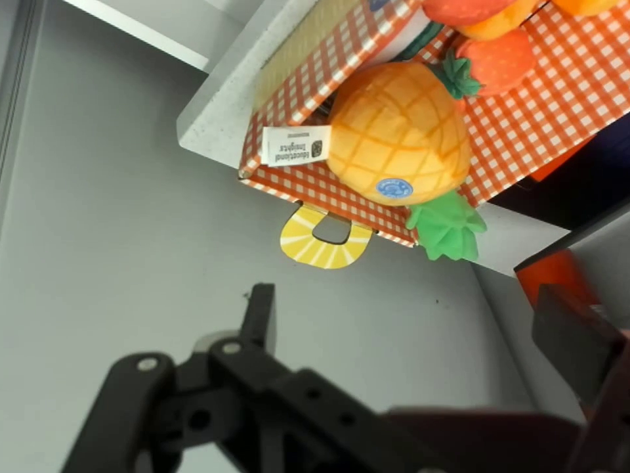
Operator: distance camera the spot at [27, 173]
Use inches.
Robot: 14.7 inches.
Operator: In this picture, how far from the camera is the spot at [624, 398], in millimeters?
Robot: 91 millimeters.
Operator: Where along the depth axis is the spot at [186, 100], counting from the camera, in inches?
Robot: 21.5 inches.
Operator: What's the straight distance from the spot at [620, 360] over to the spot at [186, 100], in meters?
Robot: 0.519 meters.
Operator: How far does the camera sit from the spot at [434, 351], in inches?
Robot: 23.8 inches.
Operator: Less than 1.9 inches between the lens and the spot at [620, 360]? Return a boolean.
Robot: False
